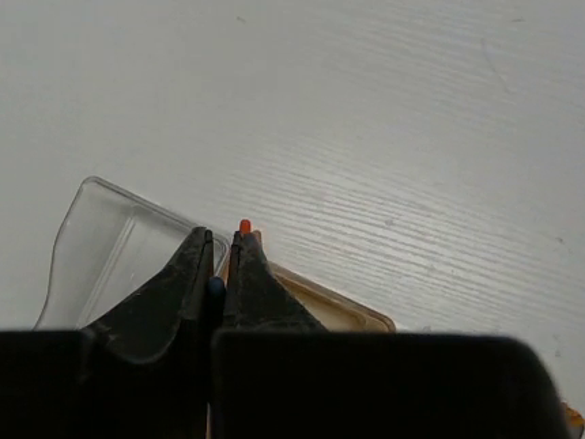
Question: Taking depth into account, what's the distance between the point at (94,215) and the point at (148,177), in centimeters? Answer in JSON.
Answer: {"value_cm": 4.0}

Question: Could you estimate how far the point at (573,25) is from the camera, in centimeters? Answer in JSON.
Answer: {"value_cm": 31.6}

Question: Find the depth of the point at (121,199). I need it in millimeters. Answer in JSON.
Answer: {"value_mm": 313}

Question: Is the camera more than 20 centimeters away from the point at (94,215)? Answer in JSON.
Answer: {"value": true}

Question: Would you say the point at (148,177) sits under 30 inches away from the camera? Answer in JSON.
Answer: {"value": true}

